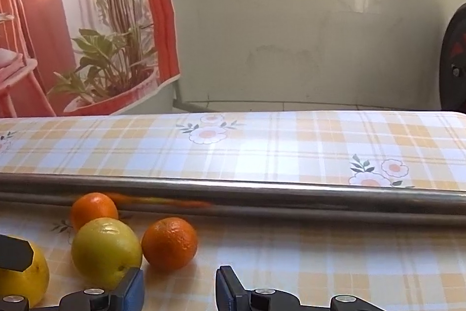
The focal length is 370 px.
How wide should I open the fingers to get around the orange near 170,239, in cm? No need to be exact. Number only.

4

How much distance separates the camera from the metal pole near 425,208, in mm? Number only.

224

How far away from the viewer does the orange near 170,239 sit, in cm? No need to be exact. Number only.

23

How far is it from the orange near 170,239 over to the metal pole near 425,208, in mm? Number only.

184

